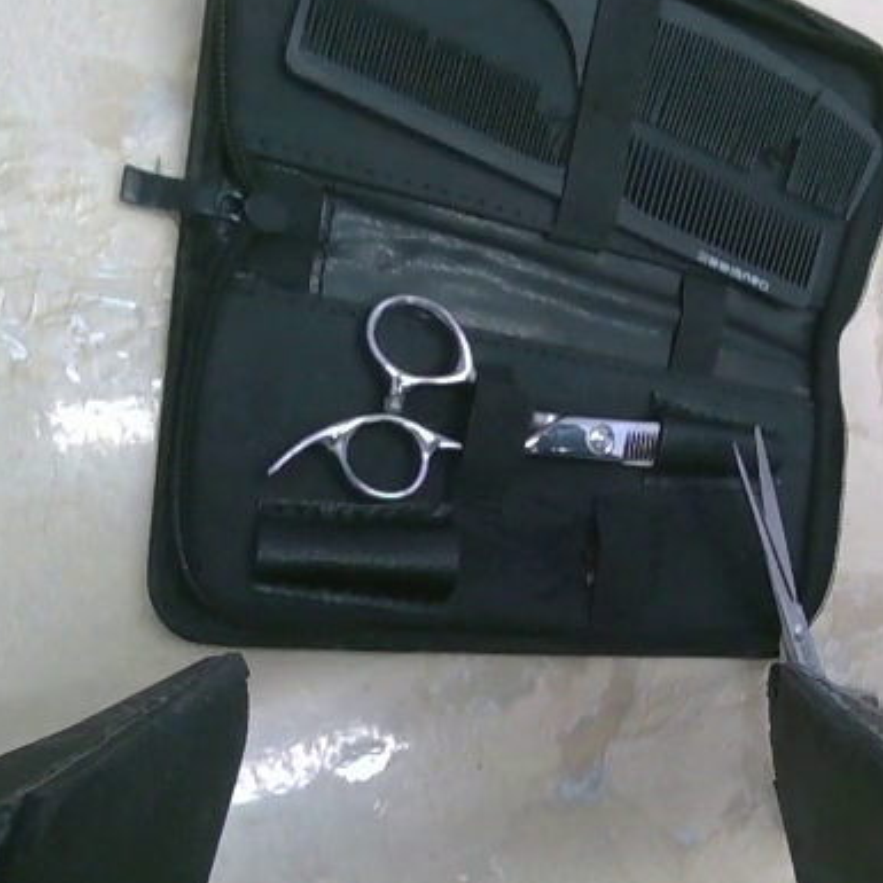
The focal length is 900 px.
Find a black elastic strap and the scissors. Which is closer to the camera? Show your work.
Black elastic strap: pixel (705, 292), depth ≈ 29.1 cm
Scissors: pixel (556, 434), depth ≈ 26.0 cm
Depths: 26.0 < 29.1
Answer: scissors
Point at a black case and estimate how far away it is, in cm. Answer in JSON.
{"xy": [322, 209], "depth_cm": 23.0}
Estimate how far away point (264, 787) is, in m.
0.23
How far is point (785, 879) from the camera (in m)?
0.32
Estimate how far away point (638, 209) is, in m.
0.27
